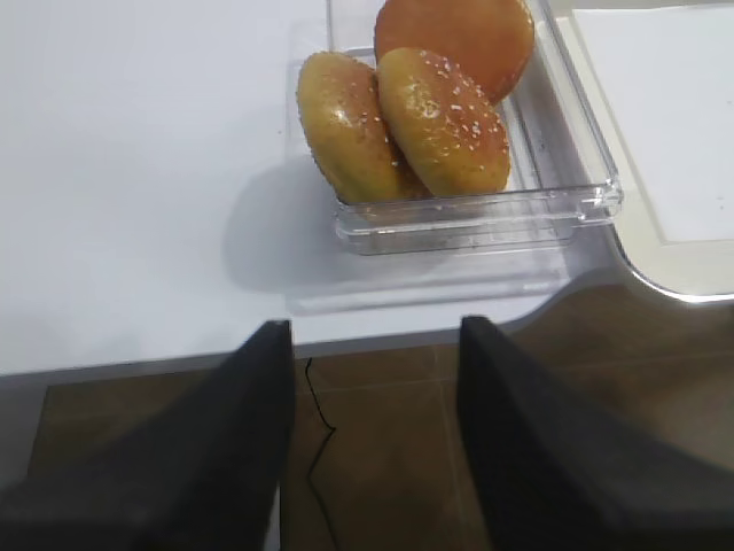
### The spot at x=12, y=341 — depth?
27.3 centimetres

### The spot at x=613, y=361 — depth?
109.9 centimetres

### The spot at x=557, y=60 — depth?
36.4 centimetres

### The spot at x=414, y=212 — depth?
25.5 centimetres

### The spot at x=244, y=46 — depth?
41.9 centimetres

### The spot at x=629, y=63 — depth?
39.4 centimetres

